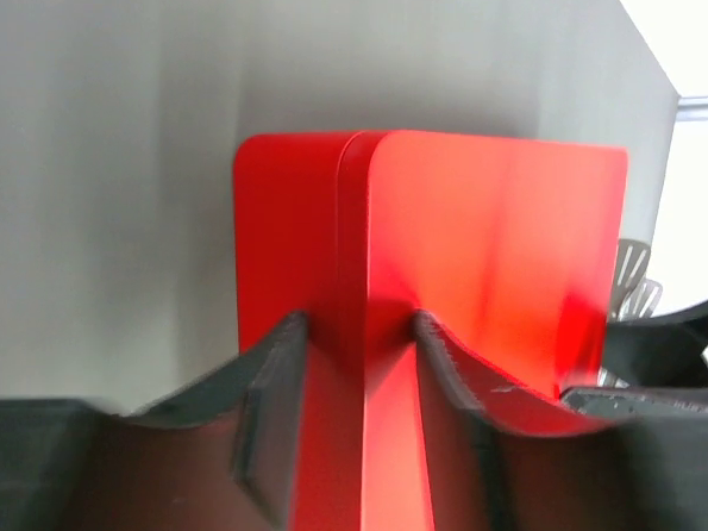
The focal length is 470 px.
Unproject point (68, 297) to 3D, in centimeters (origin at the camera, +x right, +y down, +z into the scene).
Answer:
(-8.3, 0.9, 13.4)

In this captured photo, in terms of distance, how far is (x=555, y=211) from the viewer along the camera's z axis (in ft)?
0.705

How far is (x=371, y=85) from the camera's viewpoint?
20.7 cm

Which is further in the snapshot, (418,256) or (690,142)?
(690,142)

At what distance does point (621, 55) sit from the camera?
444mm

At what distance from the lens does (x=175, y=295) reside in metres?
0.158

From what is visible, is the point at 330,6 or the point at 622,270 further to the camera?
the point at 622,270

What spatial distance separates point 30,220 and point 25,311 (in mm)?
25

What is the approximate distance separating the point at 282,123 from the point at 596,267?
0.691ft

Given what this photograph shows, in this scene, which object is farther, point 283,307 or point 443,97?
point 443,97

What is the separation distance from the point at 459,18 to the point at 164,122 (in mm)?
177

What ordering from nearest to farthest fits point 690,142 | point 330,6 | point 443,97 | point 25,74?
point 25,74 → point 330,6 → point 443,97 → point 690,142

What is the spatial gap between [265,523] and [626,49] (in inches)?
21.22

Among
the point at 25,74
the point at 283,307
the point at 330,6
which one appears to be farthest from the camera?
the point at 330,6

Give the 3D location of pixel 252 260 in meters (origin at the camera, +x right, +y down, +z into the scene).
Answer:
(-0.035, -0.002, 0.160)

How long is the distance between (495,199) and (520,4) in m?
0.192

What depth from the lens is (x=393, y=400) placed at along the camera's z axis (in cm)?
14.1

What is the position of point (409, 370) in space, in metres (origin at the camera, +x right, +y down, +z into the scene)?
(0.018, 0.033, 0.146)

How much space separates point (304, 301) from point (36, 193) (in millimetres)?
79

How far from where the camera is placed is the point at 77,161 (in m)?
0.129

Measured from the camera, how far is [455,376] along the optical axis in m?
0.090

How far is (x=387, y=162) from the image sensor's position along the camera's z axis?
0.125m

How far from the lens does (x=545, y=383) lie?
244 millimetres
